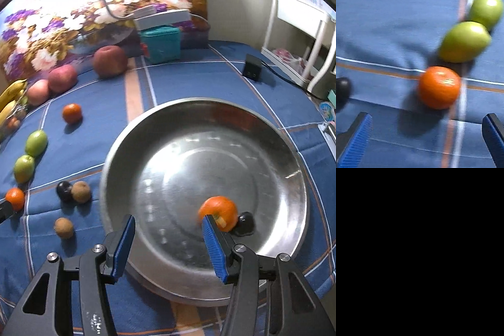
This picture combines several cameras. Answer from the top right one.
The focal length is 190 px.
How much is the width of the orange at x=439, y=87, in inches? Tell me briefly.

The estimated width of the orange at x=439, y=87 is 1.4 inches.

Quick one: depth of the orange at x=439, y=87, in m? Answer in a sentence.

Looking through the camera, the orange at x=439, y=87 is about 0.152 meters away.

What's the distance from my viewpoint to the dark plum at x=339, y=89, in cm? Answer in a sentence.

The dark plum at x=339, y=89 has a depth from the camera of 16.4 centimeters.

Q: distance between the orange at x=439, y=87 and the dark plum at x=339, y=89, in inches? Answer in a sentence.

In the real scene, the orange at x=439, y=87 and the dark plum at x=339, y=89 are separated by 3.8 inches, point to point.

